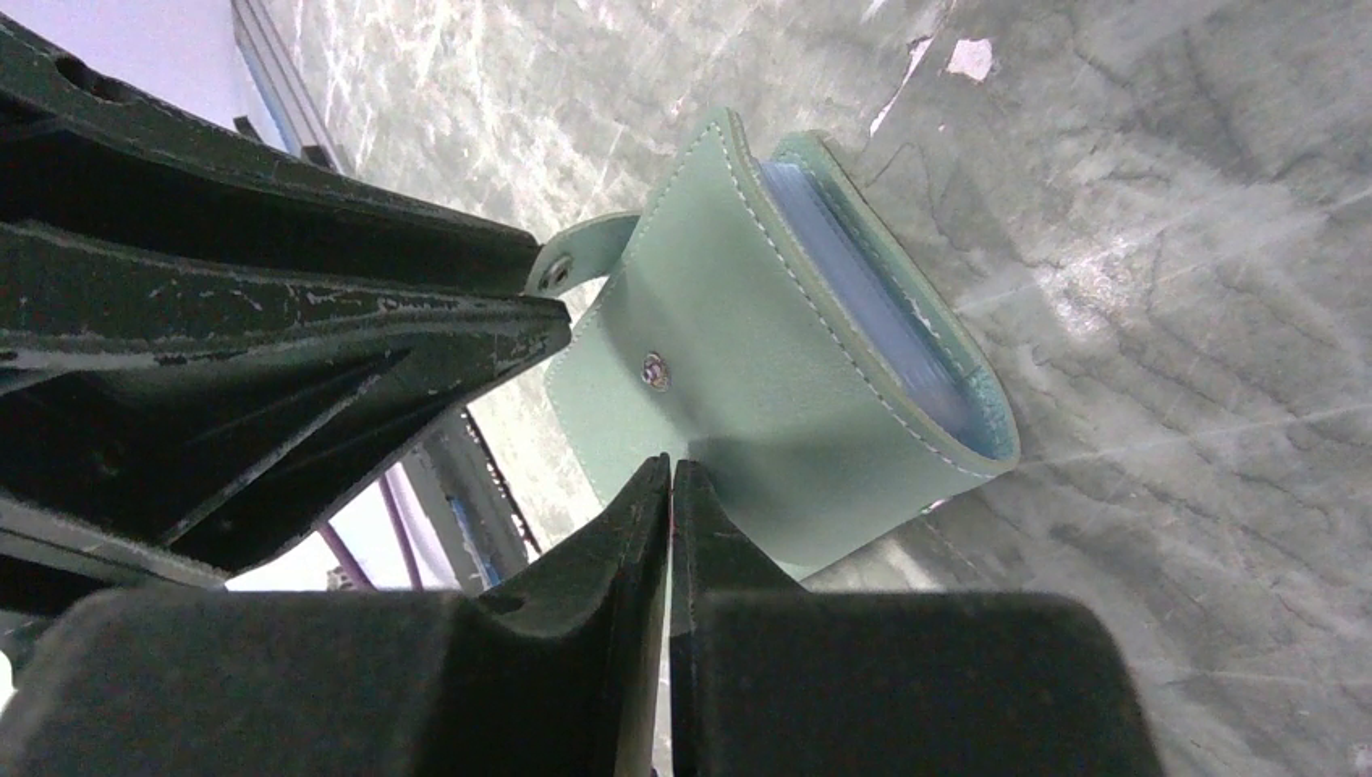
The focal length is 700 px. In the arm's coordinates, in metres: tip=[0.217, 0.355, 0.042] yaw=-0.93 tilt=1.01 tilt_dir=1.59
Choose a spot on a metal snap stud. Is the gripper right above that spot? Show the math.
Metal snap stud: pixel (654, 368)
Going straight down, the gripper lands at: (774, 437)
Error right in the picture ~ -0.007 m
Error up in the picture ~ 0.021 m
Picture right, in the arm's axes = (cos(yaw), sin(yaw)) = (cos(-0.93), sin(-0.93)) = (0.598, -0.802)
Picture up, in the arm's axes = (-sin(yaw), cos(yaw)) = (0.802, 0.598)
Move = error right * picture right + error up * picture up = -0.007 * (0.598, -0.802) + 0.021 * (0.802, 0.598) = (0.013, 0.018) m
Target = tip + move = (0.217, 0.355) + (0.013, 0.018) = (0.230, 0.373) m
Length of the move = sqrt(0.013**2 + 0.018**2) = 0.022 m
Lined up (within 0.02 m)? 0.022 >= 0.02, so no
